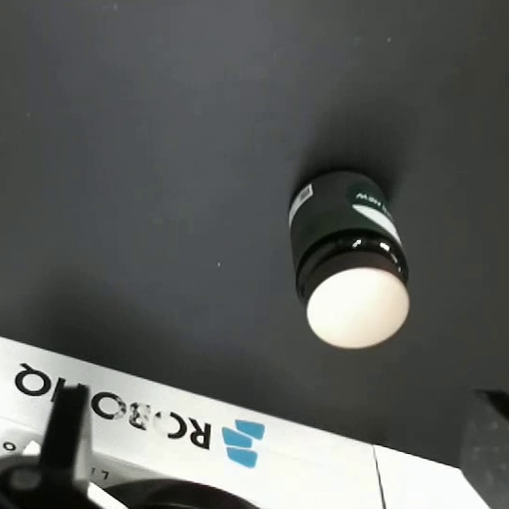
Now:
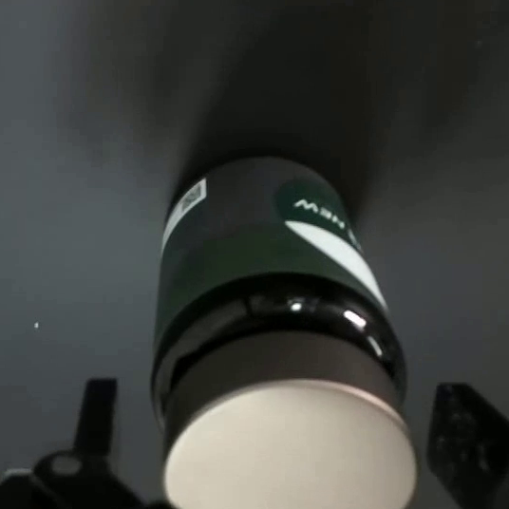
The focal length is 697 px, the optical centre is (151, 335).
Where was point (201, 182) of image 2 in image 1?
[309, 186]
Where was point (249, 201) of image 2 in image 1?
[334, 195]
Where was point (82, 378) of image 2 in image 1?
[243, 293]
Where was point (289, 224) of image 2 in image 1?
[353, 206]
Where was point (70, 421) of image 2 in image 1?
[235, 318]
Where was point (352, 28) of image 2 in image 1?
[382, 109]
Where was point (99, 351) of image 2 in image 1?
[253, 277]
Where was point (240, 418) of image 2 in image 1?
[337, 284]
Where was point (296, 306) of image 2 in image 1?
[358, 241]
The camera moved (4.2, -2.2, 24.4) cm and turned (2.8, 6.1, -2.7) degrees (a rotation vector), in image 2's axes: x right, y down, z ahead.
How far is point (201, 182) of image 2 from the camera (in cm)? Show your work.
Match in image 1: (309, 186)
Lens distortion: small
Corrected for the turn = (309, 186) rotated by (-2.8, -6.1, 2.7) degrees = (237, 229)
Disparity in y = 229 - 182 = 47 px
Pixels from centre = 229 - 335 = -106 px
Depth = (focal length * move down - pixels from centre * move ahead) / disparity = (697 * (-2.2) - (-106) * 24.4) / 47 = (-1533.4 - (-2586.4)) / 47 = 1053 / 47 = 22.4 cm
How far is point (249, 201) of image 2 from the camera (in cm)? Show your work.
Match in image 1: (334, 195)
Lens distortion: small
Corrected for the turn = (334, 195) rotated by (-2.8, -6.1, 2.7) degrees = (261, 240)
Disparity in y = 240 - 201 = 39 px
Pixels from centre = 240 - 335 = -95 px
Depth = (focal length * move down - pixels from centre * move ahead) / disparity = (697 * (-2.2) - (-95) * 24.4) / 39 = (-1533.4 - (-2318)) / 39 = 784.6 / 39 = 20.1 cm
